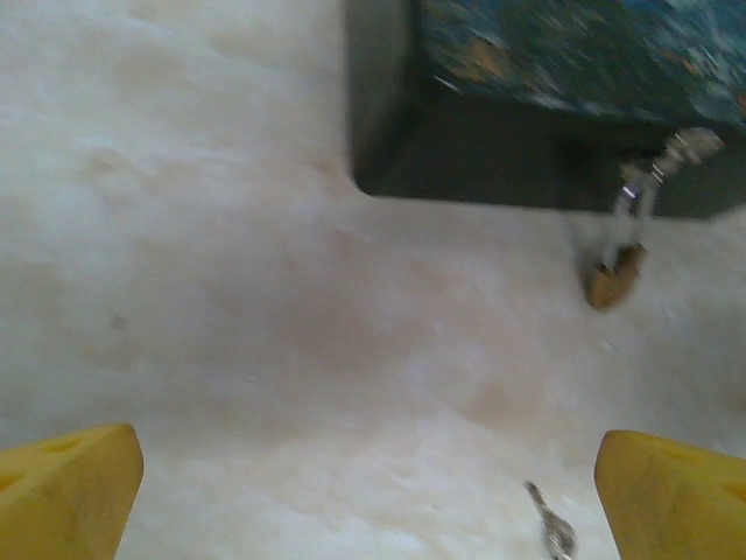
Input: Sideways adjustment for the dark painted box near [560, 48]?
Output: 67 mm right.
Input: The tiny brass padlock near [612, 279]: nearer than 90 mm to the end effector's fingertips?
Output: No.
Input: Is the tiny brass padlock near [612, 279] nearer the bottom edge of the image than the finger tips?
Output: No.
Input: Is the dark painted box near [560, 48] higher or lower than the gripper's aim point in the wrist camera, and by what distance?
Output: 76 mm up.
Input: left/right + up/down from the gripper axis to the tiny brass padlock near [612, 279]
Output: 119 mm right, then 24 mm down.
